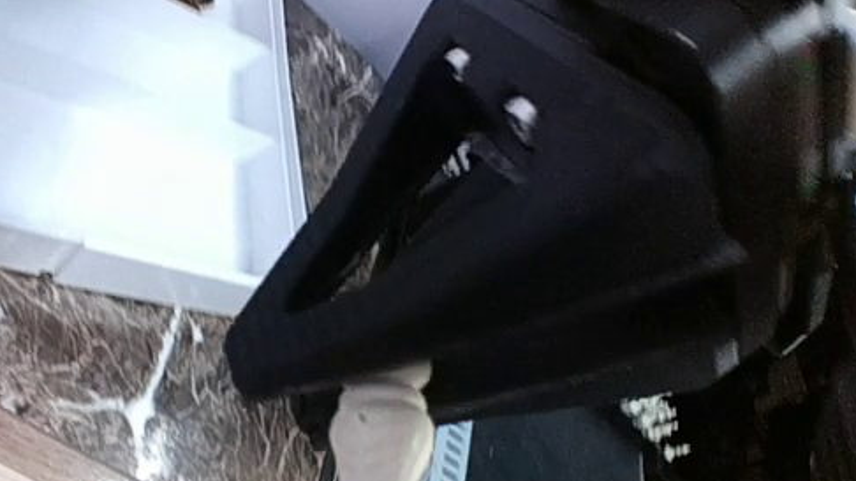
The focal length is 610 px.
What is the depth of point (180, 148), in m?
0.343
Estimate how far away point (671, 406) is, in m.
0.733
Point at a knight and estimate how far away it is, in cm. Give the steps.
Position in the image: (379, 469)
Endpoints: (334, 468), (429, 463)
Apparent span = sqrt((429 - 334)^2 + (468 - 463)^2) = 95 px
True span ≈ 1.4 cm
Distance = focal length * true span / apparent span = 610 * 1.4 / 95 = 9.0 cm
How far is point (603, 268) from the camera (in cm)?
6.9
